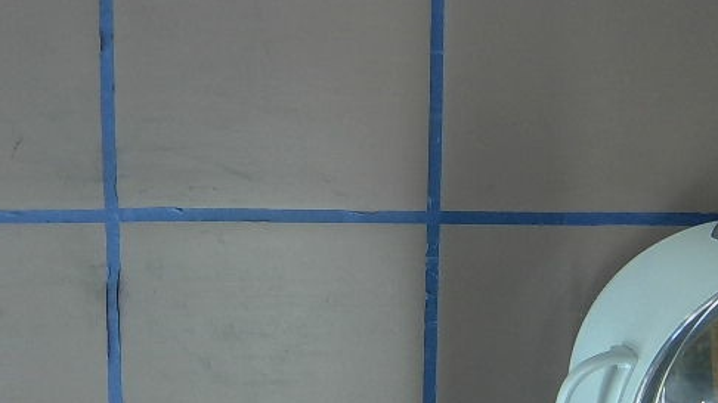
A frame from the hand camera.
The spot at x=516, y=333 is 0 mm above the table.
